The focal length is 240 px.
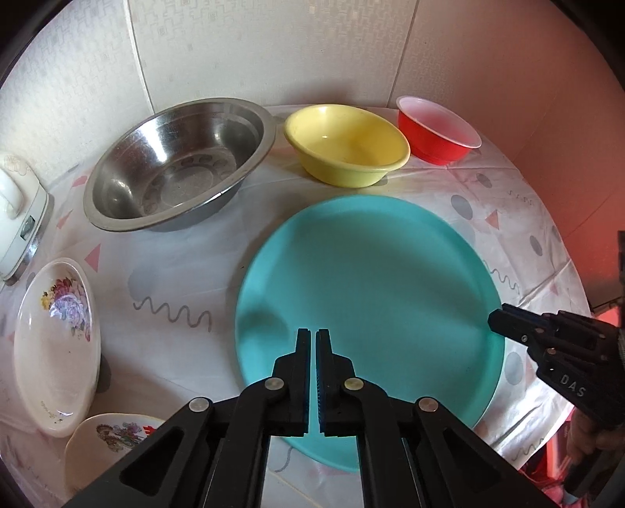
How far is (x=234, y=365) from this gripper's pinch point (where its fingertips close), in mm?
53

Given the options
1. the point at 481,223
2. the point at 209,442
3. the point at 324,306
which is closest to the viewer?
the point at 209,442

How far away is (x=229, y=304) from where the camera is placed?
0.15m

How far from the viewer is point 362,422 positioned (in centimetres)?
6.1

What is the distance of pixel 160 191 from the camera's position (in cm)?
19.2

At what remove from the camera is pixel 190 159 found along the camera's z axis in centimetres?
21.0

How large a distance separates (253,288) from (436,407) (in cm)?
12.3

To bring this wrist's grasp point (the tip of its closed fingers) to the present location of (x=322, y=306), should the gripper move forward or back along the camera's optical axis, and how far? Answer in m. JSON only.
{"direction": "forward", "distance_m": 0.026}

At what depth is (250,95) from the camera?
0.27 meters

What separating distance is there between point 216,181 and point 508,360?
31.5 centimetres

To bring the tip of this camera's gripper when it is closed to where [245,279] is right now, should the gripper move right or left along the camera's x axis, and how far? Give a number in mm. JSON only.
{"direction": "left", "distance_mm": 42}

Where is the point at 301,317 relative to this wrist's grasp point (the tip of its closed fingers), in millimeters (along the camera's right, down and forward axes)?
(-6, -7, 21)

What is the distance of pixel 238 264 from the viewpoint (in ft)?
0.54

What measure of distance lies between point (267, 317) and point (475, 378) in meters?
0.16

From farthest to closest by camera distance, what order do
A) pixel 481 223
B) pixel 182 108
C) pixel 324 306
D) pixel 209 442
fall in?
pixel 481 223 → pixel 182 108 → pixel 324 306 → pixel 209 442

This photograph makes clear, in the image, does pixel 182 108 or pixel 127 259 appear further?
pixel 182 108

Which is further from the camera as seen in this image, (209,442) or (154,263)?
(154,263)

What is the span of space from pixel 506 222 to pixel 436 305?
0.597 ft

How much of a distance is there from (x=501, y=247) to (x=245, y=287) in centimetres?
25.9

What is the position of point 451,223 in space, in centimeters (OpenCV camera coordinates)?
(13.8, -4.9, 20.4)

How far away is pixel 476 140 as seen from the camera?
20.8 centimetres

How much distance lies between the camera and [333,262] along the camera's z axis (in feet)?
0.56

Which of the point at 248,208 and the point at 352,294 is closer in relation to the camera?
the point at 352,294

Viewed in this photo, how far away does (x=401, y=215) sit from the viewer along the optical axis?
0.632ft

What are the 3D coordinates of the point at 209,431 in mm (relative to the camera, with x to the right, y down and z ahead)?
(-31, 48, 56)

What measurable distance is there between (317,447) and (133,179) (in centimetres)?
27.4

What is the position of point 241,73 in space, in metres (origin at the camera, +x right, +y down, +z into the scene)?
(-0.094, -0.270, 0.230)
